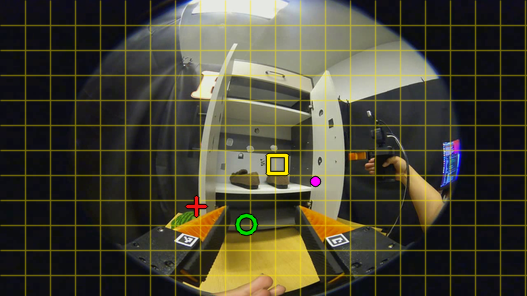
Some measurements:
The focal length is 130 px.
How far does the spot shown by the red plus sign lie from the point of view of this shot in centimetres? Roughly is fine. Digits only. 70
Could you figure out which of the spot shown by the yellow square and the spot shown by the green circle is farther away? spot shown by the yellow square
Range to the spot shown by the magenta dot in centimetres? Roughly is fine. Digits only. 53
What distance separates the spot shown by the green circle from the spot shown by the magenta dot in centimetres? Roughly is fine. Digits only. 37
